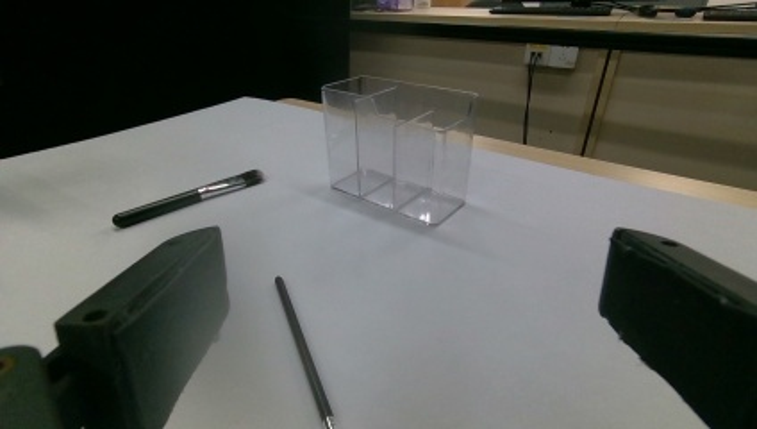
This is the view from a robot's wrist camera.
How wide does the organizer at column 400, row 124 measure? around 13.0cm
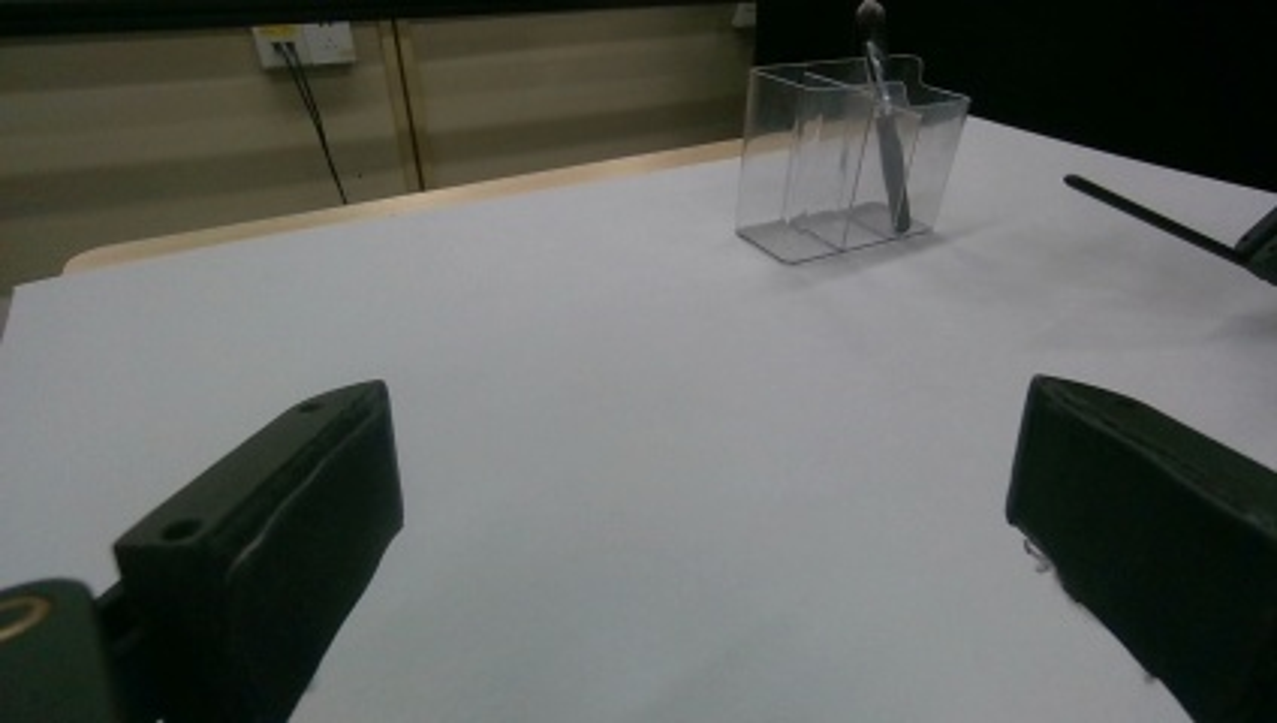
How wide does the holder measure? around 13.2cm
